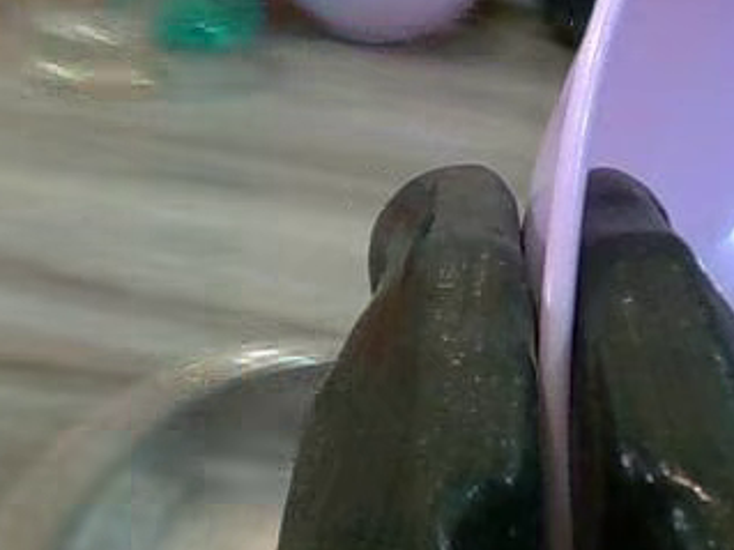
Looking at the spot at pixel x=675, y=380 and the spot at pixel x=106, y=468, what sits nearer the lens is the spot at pixel x=675, y=380.
The spot at pixel x=601, y=505 sits 2.5 inches from the camera.
In the comparison between the spot at pixel x=95, y=169 and the spot at pixel x=454, y=189, the closer to the camera is the spot at pixel x=454, y=189.
From the lens, the spot at pixel x=534, y=288 is about 2.9 inches away.
The depth of the spot at pixel x=507, y=272 is 2.8 inches.
